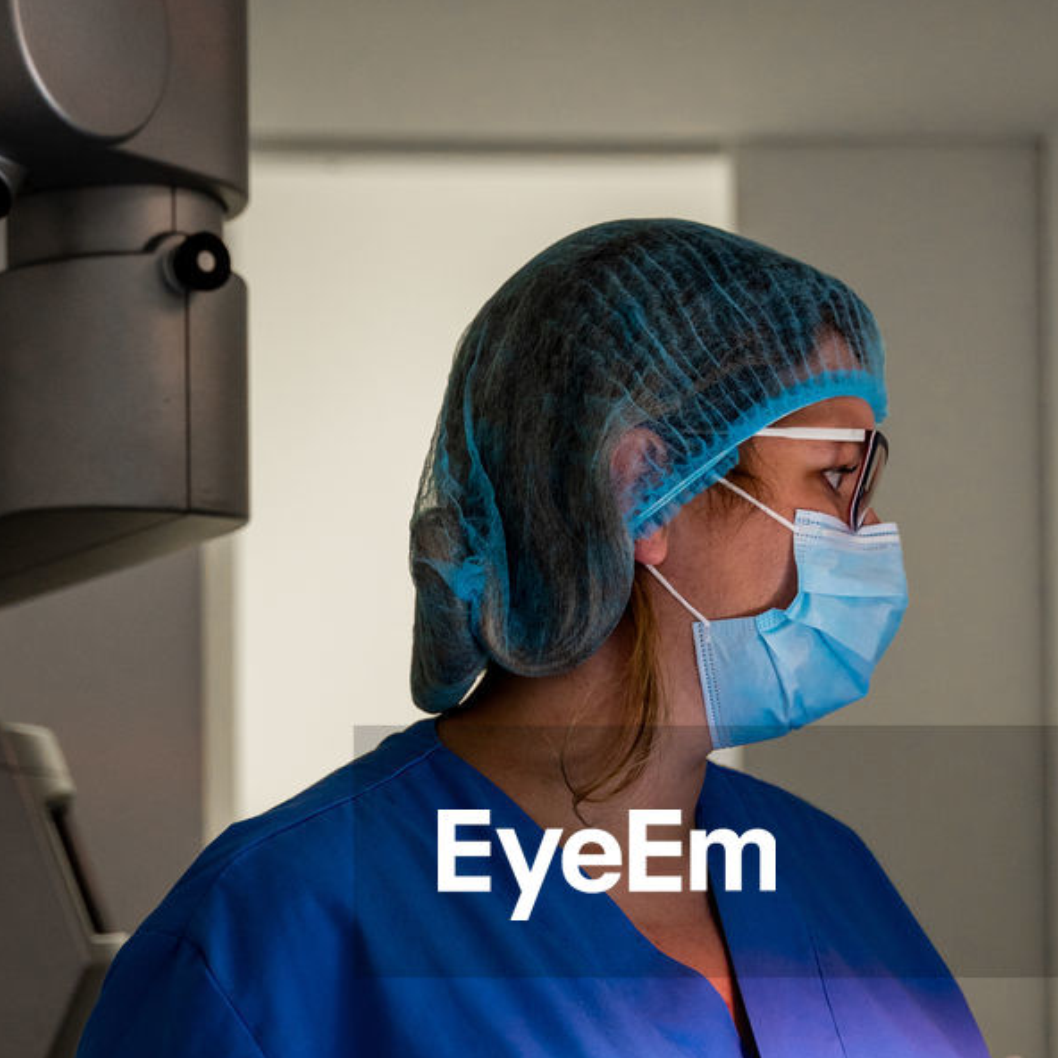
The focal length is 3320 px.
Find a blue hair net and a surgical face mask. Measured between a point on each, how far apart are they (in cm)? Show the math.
Blue hair net: at (570, 419), depth ≈ 162.3 cm
Surgical face mask: at (803, 635), depth ≈ 170.1 cm
Gap across the image ≈ 15.5 cm
Depth gap = 170.1 - 162.3 = 7.8 cm
Distance = √(gap across the image² + depth gap²) = √(15.5² + 7.8²) = 17.4 cm
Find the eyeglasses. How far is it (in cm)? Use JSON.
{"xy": [856, 469], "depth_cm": 170.2}
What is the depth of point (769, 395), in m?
1.653
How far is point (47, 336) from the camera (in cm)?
170.1
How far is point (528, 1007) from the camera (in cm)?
148.6
